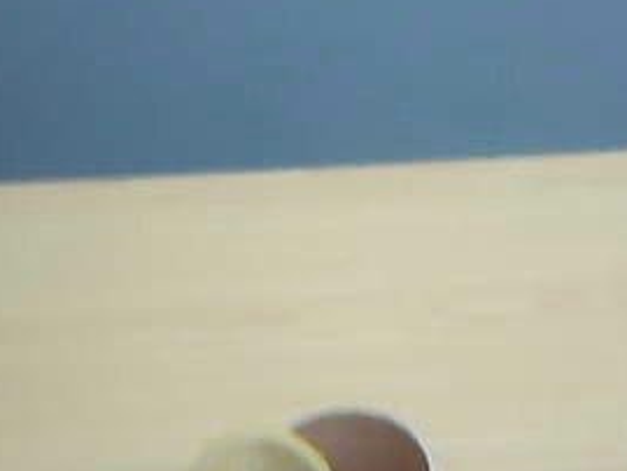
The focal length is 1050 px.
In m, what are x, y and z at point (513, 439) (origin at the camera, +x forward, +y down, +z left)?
(0.557, 0.109, -0.107)

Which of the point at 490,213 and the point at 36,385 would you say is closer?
the point at 36,385

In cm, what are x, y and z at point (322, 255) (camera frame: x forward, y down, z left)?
(71.5, 1.3, -0.6)

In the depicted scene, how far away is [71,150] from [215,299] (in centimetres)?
20.4

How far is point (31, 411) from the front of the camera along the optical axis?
0.59m

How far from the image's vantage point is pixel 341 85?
0.78 meters

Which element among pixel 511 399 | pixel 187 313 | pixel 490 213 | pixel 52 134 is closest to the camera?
pixel 511 399

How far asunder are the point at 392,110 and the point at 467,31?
3.13 inches

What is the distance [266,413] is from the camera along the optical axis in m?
0.58

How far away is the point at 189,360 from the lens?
626 millimetres

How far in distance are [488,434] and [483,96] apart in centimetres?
31.1

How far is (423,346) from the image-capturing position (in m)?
0.63

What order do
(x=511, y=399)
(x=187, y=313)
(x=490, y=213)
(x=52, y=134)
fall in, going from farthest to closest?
(x=52, y=134) → (x=490, y=213) → (x=187, y=313) → (x=511, y=399)

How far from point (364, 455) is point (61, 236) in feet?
1.22

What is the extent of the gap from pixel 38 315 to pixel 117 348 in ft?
0.22

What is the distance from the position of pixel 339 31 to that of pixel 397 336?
0.788 feet

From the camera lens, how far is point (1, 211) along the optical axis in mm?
782

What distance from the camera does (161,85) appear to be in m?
0.78

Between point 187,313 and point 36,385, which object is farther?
point 187,313

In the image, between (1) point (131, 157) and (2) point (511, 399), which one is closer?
(2) point (511, 399)

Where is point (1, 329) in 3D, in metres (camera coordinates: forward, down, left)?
(0.660, 0.059, 0.194)

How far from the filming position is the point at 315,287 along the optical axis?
0.68m

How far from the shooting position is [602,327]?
63.3 cm
